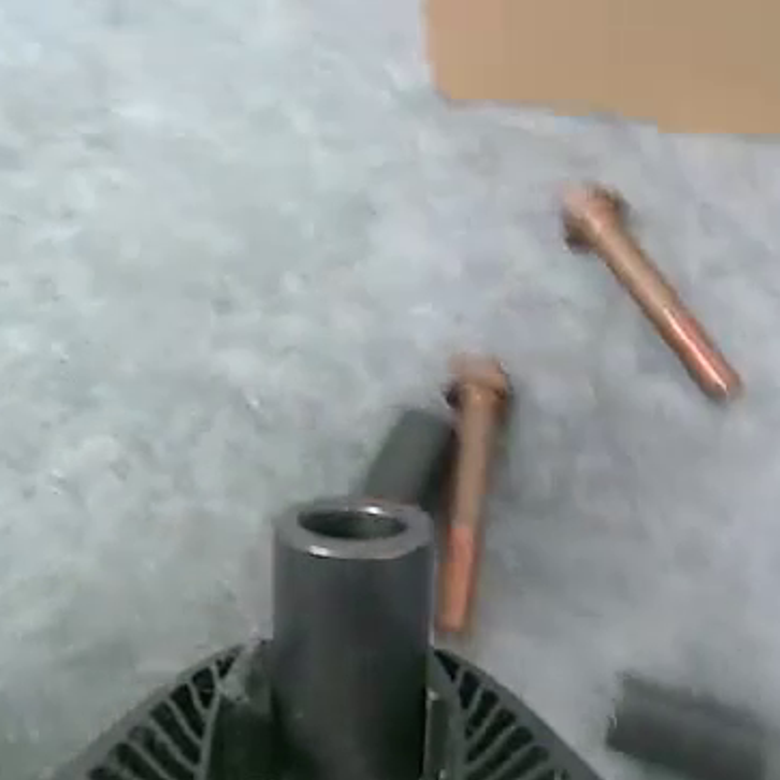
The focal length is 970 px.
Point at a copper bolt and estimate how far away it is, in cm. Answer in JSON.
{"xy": [594, 211], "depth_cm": 28.1}
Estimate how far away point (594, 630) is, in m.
0.239
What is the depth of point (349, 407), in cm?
27.8
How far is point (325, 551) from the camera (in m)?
0.110
